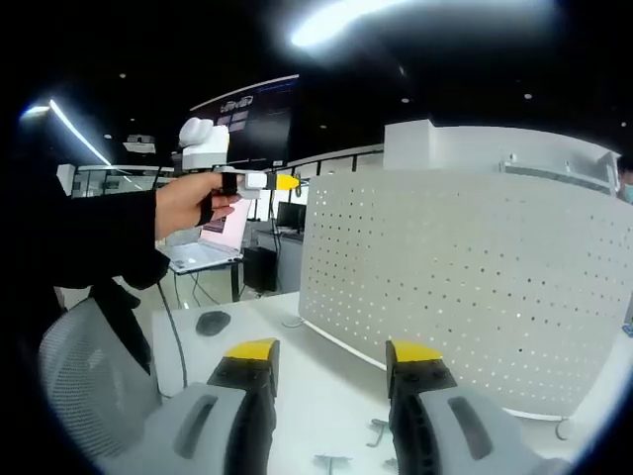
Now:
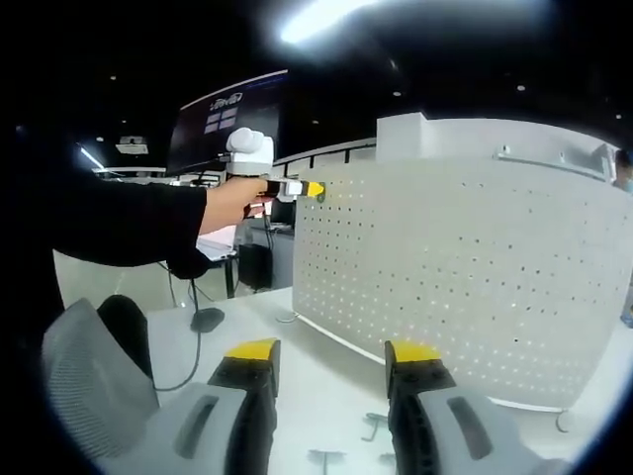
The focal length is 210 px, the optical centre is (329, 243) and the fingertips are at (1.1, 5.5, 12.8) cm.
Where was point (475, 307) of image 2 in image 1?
[481, 317]
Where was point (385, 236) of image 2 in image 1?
[392, 244]
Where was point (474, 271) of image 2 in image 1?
[481, 282]
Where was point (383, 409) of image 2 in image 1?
[387, 413]
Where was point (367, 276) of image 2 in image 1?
[375, 284]
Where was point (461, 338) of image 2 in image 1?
[467, 347]
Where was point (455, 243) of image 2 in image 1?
[462, 254]
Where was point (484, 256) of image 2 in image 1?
[491, 267]
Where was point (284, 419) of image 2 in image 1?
[285, 422]
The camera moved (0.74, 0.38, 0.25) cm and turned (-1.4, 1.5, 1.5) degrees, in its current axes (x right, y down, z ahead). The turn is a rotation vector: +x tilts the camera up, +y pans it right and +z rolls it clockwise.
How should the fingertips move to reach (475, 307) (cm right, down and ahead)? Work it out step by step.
In image 1: (481, 317)
Lens distortion: too large to triangulate
Depth by eye ≈ 23.7 cm
Right of the camera ≈ 20.8 cm
Down from the camera ≈ 9.2 cm
Offset = (right, down, depth) - fingertips = (20.8, 9.2, 23.7) - (1.1, 5.5, 12.8) = (19.7, 3.7, 10.9) cm
Between the fingers? no
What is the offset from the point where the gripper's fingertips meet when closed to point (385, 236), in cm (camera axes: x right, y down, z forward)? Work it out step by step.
In image 1: (392, 244)
Lens distortion: small
Corrected for the turn = (392, 244) rotated by (1.4, -1.5, -1.5) degrees = (386, 237)
Parallax in x = 386 - 385 = 1 px, too small to triangulate
Depth by eye ≈ 34.1 cm
Right of the camera ≈ 9.3 cm
Down from the camera ≈ -1.2 cm
Offset = (right, down, depth) - fingertips = (9.3, -1.2, 34.1) - (1.1, 5.5, 12.8) = (8.2, -6.7, 21.3) cm
Between the fingers? no
